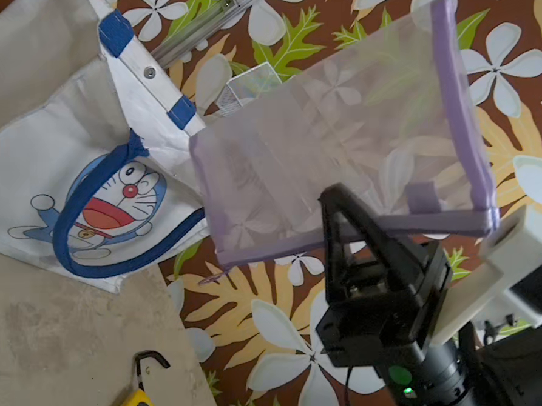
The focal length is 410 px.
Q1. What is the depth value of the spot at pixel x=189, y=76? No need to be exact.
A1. 88 centimetres

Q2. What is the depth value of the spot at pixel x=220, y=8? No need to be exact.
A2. 85 centimetres

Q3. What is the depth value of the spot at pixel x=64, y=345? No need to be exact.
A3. 44 centimetres

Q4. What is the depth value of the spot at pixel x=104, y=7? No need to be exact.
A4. 42 centimetres

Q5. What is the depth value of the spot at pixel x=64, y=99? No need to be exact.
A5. 33 centimetres

